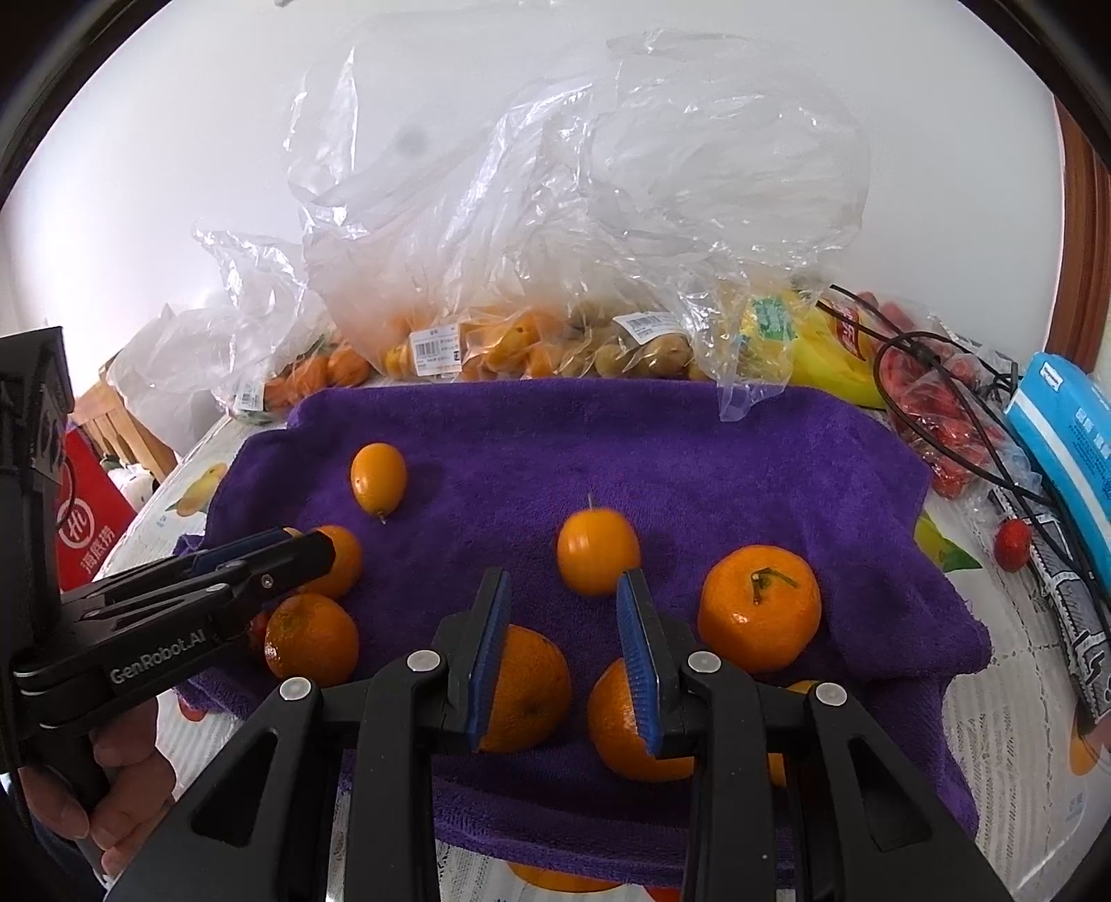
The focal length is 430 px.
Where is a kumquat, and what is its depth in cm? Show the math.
Position in the image: (598, 550)
Endpoints: (591, 508), (604, 595)
Size in pixels = √((604 - 591)² + (595 - 508)²) = 88 px
Actual size ≈ 3.3 cm
Depth = focal length × actual size / size in pixels = 430 × 3.3 / 88 = 16.1 cm
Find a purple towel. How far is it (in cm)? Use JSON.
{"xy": [695, 458], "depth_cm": 21.5}
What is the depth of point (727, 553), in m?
0.170
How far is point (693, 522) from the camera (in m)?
0.188
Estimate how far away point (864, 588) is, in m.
0.123
